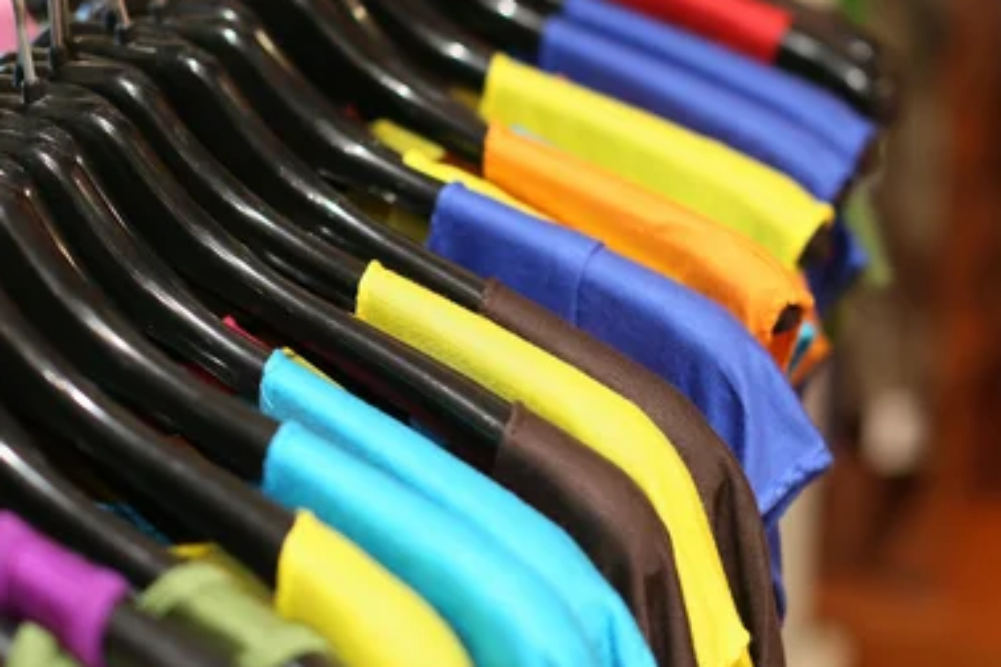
From the camera, how far is the orange shirt located at (655, 236)? I need it in centimeters. Leave out the unit. 88.5
Along the viewing direction, how far away is the yellow shirt located at (607, 440)? I need it in centimeters. Leave out the unit. 78.9
